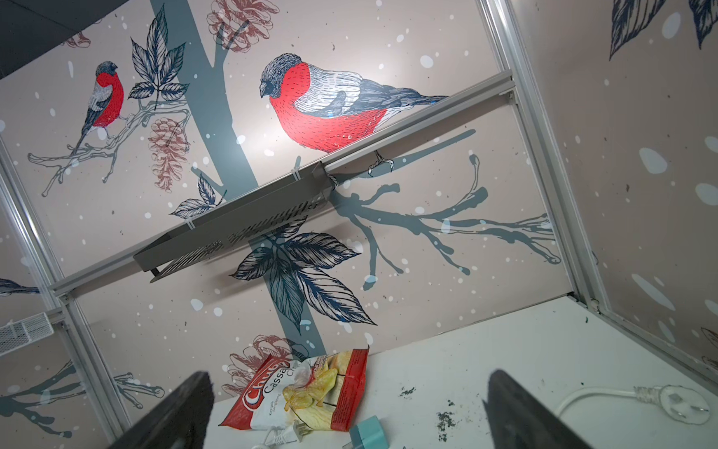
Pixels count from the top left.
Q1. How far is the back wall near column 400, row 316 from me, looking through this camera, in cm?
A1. ~65.0 cm

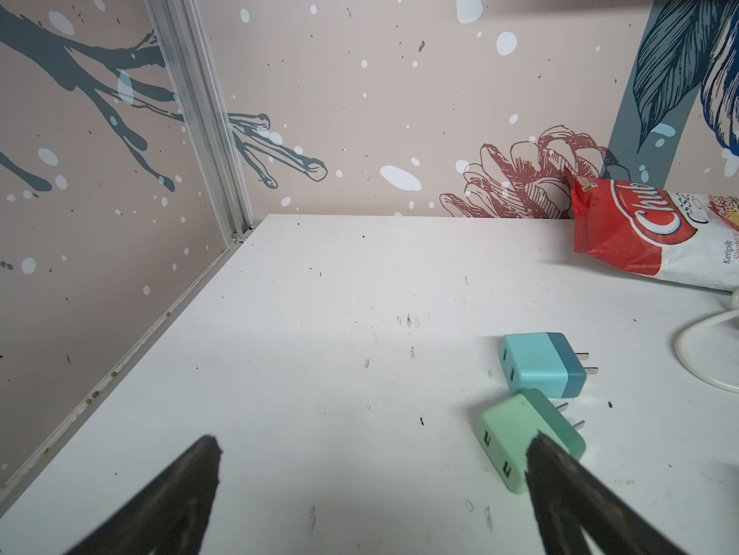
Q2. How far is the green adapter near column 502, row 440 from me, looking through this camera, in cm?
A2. ~18.2 cm

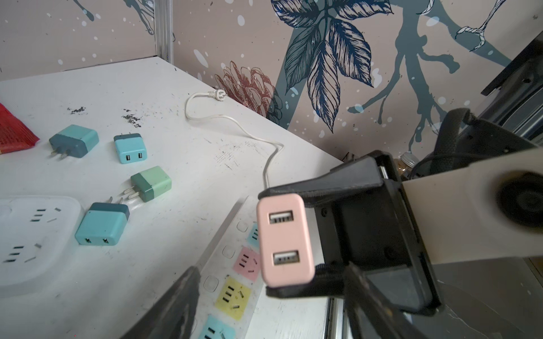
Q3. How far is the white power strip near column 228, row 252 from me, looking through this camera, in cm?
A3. ~26.3 cm

